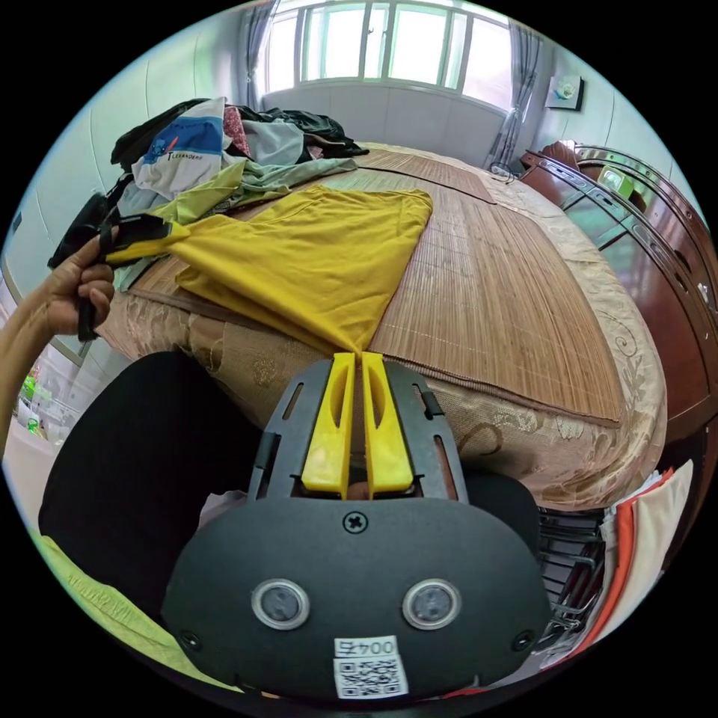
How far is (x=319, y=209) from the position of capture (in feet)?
1.157

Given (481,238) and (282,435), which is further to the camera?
(481,238)

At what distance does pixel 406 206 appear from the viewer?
0.357m

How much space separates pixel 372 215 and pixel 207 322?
33.9cm

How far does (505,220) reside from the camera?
1.632ft

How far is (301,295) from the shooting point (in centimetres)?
22.6

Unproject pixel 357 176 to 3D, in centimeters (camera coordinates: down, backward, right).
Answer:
(-64.6, -54.6, -0.9)

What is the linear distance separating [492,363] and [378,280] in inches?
6.94

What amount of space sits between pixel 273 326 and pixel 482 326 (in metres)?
0.264

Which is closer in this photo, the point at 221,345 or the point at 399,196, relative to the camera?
the point at 221,345

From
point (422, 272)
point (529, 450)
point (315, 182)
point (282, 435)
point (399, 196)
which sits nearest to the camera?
point (282, 435)

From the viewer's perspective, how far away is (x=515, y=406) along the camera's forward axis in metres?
0.202

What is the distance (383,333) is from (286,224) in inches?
10.83

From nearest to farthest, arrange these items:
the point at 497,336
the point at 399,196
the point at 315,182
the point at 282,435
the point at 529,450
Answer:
the point at 282,435, the point at 529,450, the point at 497,336, the point at 399,196, the point at 315,182

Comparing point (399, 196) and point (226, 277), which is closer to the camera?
point (226, 277)

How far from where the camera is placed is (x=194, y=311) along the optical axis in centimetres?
23.7

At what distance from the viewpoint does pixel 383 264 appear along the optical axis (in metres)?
0.266

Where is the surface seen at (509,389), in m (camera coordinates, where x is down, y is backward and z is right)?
(0.029, -0.210, 0.178)

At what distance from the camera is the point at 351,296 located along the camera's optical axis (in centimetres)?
23.5

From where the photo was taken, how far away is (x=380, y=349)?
0.221 meters

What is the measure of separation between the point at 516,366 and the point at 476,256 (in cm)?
24.4

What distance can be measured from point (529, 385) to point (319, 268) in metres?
0.313

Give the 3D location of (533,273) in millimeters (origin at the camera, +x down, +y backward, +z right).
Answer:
(-210, -354, 400)
